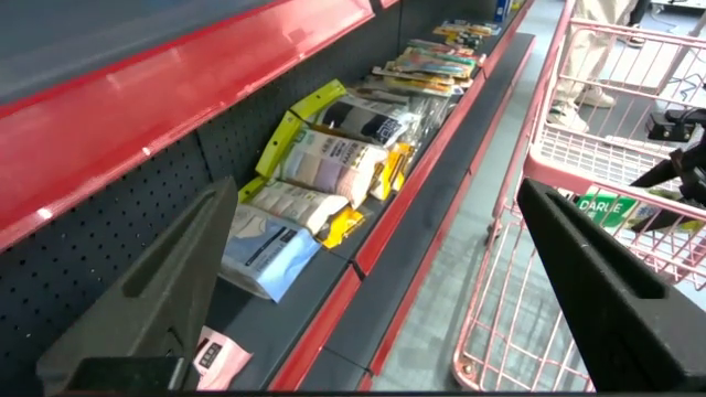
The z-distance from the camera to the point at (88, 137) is 15.7 centimeters.
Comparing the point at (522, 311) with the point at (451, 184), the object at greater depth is the point at (451, 184).
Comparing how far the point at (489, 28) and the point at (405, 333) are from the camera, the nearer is the point at (405, 333).
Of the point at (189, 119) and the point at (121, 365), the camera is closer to the point at (121, 365).
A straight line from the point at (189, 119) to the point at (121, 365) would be 15.3 centimeters long.
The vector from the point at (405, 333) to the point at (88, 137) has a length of 101.9 centimeters.
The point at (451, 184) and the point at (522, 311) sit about 48.0 centimeters from each other.
